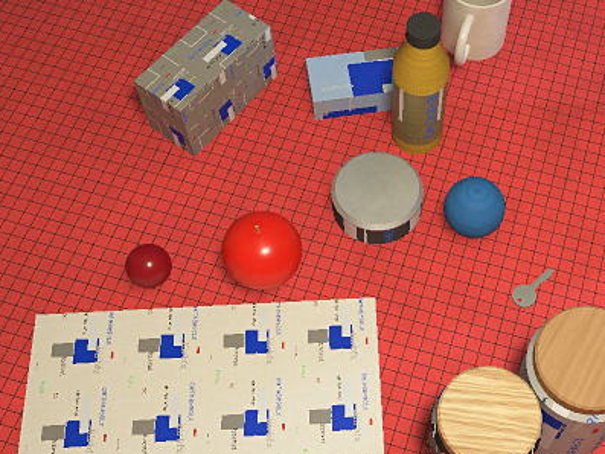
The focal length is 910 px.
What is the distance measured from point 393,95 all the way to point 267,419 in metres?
0.312

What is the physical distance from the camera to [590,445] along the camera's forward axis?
2.278 ft

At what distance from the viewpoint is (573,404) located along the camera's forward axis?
62.5 centimetres

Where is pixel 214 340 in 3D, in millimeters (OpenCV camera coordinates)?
(-76, 99, 810)

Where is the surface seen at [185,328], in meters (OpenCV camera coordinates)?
(-0.102, 0.089, 0.817)

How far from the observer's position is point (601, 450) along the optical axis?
734mm

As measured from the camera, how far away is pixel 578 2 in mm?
974

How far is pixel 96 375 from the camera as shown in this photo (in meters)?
0.802

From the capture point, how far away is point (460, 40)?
2.882 ft

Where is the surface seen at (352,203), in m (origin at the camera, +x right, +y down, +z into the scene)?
(0.046, -0.021, 0.828)

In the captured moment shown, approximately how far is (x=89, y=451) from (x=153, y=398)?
65 millimetres

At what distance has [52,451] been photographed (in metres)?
0.772

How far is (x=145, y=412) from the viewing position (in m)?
0.782

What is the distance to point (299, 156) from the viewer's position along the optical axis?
2.949ft
